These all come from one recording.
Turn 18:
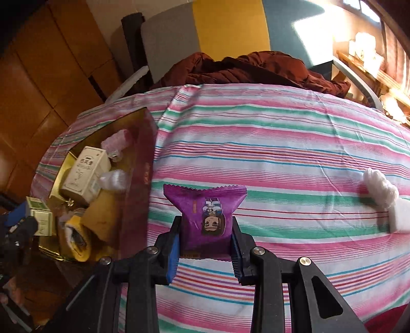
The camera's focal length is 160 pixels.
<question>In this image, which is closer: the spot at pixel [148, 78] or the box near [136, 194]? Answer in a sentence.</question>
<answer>Of the two, the spot at pixel [148, 78] and the box near [136, 194], the one nearest the camera is the box near [136, 194].</answer>
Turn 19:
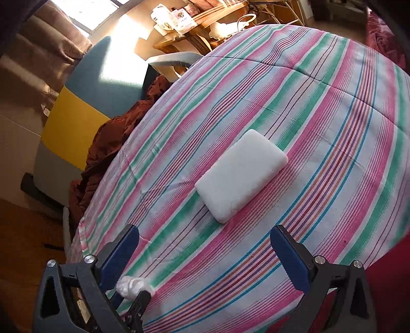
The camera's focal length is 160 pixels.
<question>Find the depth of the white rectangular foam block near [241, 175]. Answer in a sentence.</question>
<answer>The camera sees the white rectangular foam block near [241, 175] at a depth of 15.7 centimeters.</answer>
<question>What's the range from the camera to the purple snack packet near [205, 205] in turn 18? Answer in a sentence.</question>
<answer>The distance from the camera to the purple snack packet near [205, 205] in turn 18 is 10.0 centimeters.</answer>
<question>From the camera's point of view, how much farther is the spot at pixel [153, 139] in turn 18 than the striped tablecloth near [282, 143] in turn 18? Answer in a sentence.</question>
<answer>The spot at pixel [153, 139] in turn 18 sits deeper in the scene than the striped tablecloth near [282, 143] in turn 18, by 4.5 centimeters.</answer>
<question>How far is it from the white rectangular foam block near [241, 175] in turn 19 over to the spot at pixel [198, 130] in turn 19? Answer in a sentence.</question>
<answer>The straight-line distance between the white rectangular foam block near [241, 175] in turn 19 and the spot at pixel [198, 130] in turn 19 is 12.0 centimeters.</answer>
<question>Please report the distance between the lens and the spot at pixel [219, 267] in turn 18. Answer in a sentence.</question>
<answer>The range from the camera to the spot at pixel [219, 267] in turn 18 is 15.0 centimeters.</answer>
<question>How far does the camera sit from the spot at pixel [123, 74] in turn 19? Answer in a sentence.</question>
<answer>Judging by eye, the spot at pixel [123, 74] in turn 19 is 64.0 centimeters from the camera.</answer>
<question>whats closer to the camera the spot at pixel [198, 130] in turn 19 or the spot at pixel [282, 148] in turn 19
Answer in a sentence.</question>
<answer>Looking at the spot at pixel [198, 130] in turn 19 and the spot at pixel [282, 148] in turn 19, the camera sits closer to the spot at pixel [282, 148] in turn 19.</answer>
